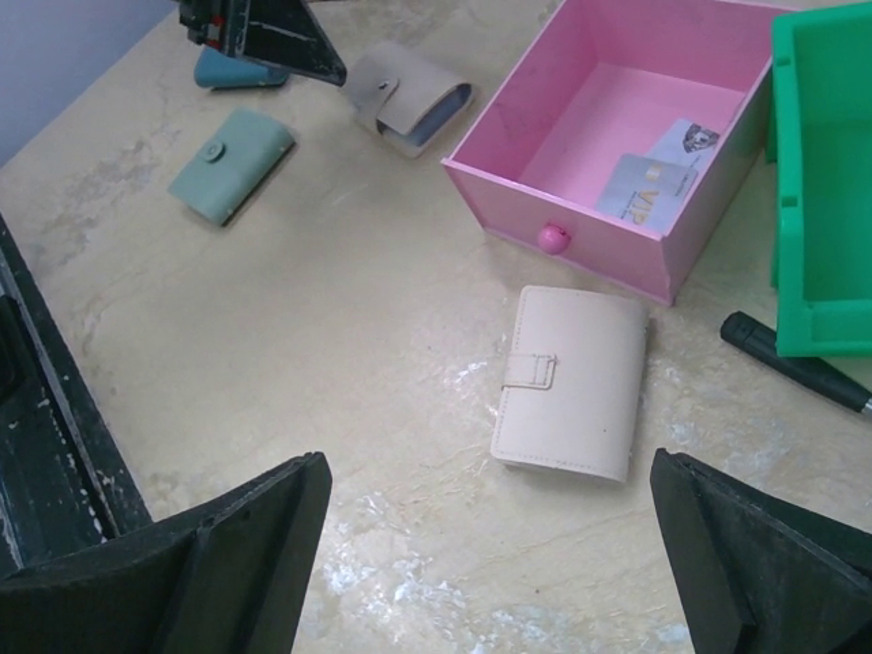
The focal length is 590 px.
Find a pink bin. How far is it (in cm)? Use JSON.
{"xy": [634, 64], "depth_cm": 43.8}
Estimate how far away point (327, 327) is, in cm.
44.0
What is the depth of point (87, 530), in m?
0.430
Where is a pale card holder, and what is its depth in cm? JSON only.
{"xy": [574, 368], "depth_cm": 32.9}
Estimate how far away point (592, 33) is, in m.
0.430
